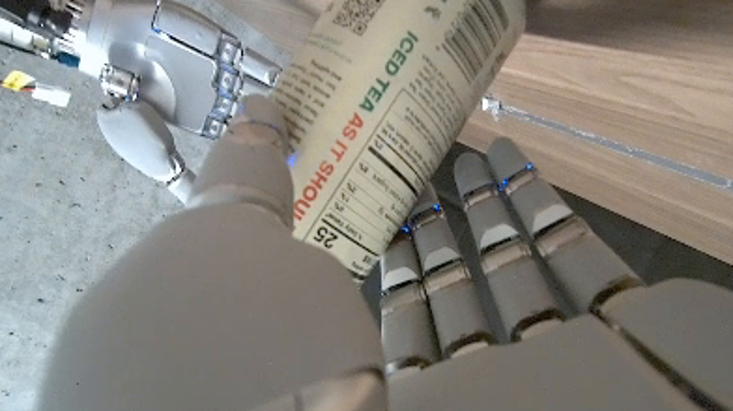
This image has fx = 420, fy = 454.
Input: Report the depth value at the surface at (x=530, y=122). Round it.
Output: Around 0.36 m.
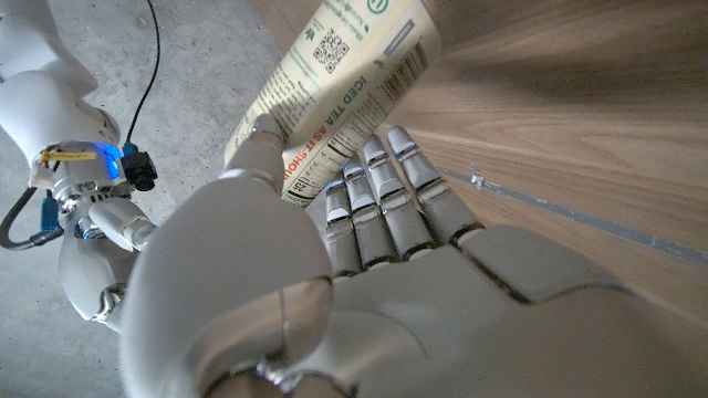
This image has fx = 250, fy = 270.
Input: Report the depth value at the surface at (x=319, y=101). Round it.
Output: Around 0.11 m.
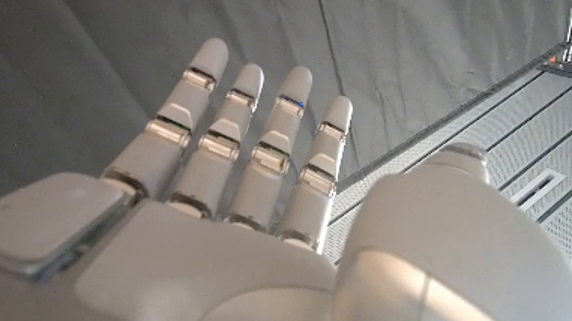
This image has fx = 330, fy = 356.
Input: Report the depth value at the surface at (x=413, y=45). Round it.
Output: Around 0.73 m.
